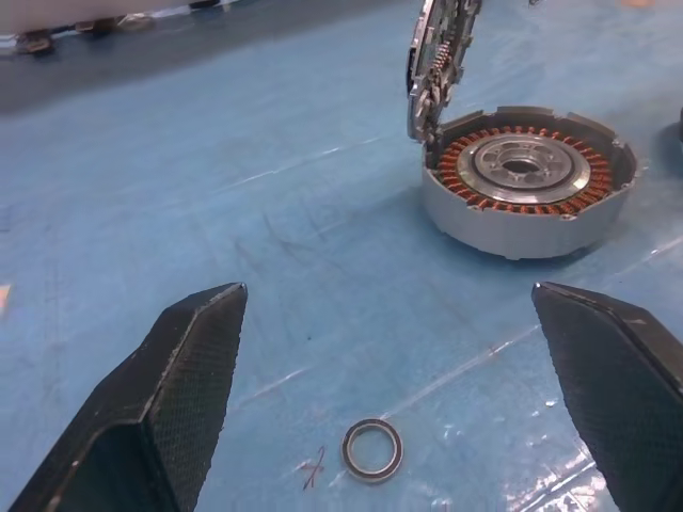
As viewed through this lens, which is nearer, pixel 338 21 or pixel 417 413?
pixel 417 413

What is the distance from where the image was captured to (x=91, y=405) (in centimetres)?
6.0

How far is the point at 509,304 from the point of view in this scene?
0.179 meters

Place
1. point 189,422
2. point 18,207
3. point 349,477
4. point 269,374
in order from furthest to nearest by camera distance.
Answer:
point 18,207 > point 269,374 > point 349,477 > point 189,422

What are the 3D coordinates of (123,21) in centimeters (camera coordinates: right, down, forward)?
(-31.0, -33.4, 58.4)

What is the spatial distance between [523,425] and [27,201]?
0.327m

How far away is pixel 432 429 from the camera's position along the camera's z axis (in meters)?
0.145

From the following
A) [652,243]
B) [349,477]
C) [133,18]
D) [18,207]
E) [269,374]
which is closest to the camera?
[349,477]

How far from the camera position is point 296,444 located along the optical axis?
0.483 ft

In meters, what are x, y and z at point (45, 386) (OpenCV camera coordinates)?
(-0.127, 0.055, 0.176)

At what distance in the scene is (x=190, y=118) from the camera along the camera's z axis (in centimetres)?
34.6

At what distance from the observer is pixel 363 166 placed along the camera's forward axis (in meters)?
0.264

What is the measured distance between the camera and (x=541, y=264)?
7.58 inches

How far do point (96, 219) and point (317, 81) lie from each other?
21.3 cm

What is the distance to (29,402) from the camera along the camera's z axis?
171 millimetres

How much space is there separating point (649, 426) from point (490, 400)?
88 millimetres

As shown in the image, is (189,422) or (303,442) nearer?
(189,422)

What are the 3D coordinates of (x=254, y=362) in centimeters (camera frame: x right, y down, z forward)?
(-3.6, 4.3, 17.3)

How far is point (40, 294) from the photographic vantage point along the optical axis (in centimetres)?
21.7

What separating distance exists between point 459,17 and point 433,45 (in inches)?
1.73

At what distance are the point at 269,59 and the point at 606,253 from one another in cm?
36.0

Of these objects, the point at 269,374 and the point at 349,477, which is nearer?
the point at 349,477

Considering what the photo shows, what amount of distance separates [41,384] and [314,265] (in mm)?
129
